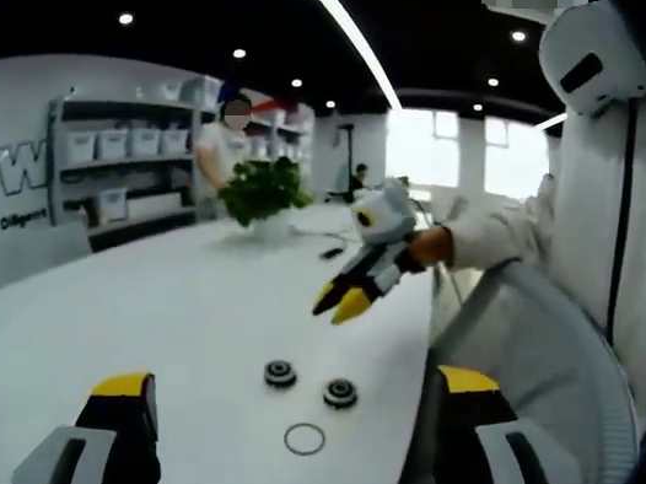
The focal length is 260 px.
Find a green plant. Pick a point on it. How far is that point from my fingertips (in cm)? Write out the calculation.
Where the fingertips would meet: pixel (297, 375), depth: about 11.6 cm
Green plant: pixel (260, 191), depth: about 90.2 cm
Ahead = object depth - fingertip depth = 90.2 - 11.6 = 78.6 cm
Right of the fingertips: about -10.8 cm
Down from the fingertips: about -28.0 cm
Total distance = sqrt(ahead^2 + right^2 + down^2) = sqrt(78.6^2 + (-10.8)^2 + (-28.0)^2) = 84.1 cm
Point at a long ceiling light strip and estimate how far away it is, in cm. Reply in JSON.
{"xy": [359, 38], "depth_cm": 200.3}
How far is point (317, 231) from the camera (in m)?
1.167
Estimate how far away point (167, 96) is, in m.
1.966
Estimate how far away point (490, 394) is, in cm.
6.7
